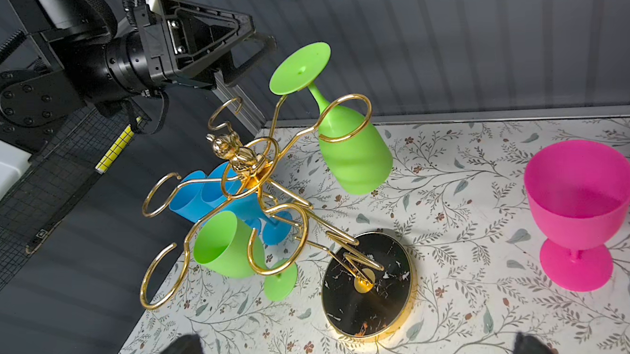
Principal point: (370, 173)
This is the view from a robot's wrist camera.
Prompt: I'm trying to figure out where the pink plastic goblet is compared to the tips of the gripper fingers. Can you give me x, y, z in cm? The axes follow the camera: x right, y down, z forward.
Response: (23.2, -4.7, 23.4)

Prompt: What is the position of the disc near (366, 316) relative to the gripper's fingertip point, as x, y, z in cm with camera axes x right, y down, z forward?
Response: (1.4, 14.3, 36.1)

